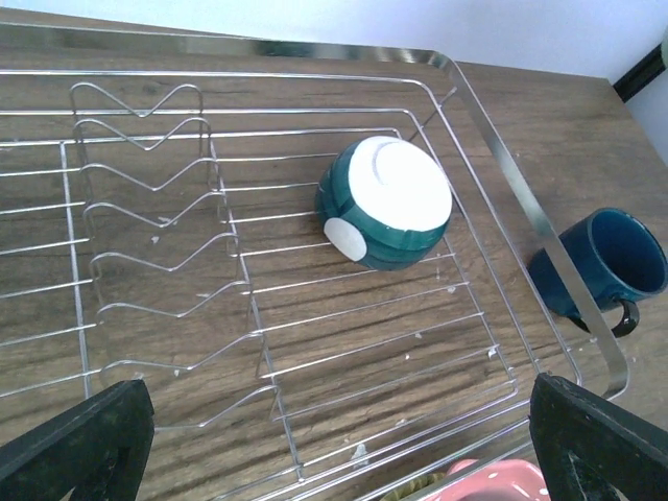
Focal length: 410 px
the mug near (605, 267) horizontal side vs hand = right
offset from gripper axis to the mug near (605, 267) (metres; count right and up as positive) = [0.229, -0.085]
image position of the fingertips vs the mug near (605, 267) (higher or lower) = lower
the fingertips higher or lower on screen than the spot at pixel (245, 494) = higher
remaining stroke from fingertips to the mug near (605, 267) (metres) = 0.239
